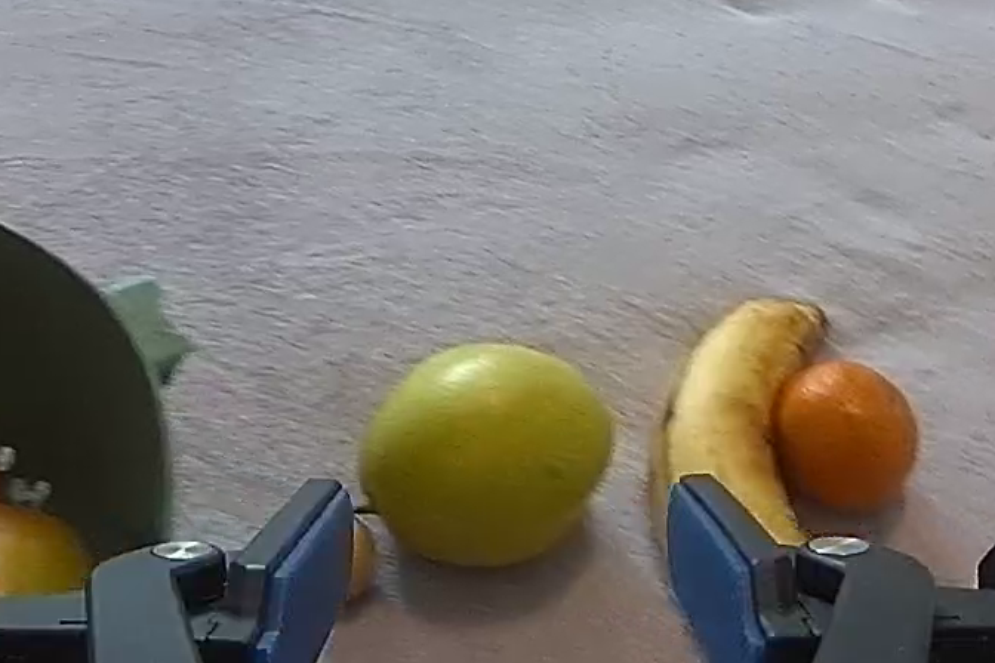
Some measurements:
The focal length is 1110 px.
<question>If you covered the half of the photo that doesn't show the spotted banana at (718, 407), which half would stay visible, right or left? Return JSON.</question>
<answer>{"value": "right"}</answer>
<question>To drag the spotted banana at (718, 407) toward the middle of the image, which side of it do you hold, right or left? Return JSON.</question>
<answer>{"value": "left"}</answer>
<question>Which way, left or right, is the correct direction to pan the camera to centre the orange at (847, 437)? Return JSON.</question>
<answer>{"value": "right"}</answer>
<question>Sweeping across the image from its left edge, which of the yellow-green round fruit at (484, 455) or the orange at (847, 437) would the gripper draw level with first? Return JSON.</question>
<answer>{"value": "the yellow-green round fruit"}</answer>
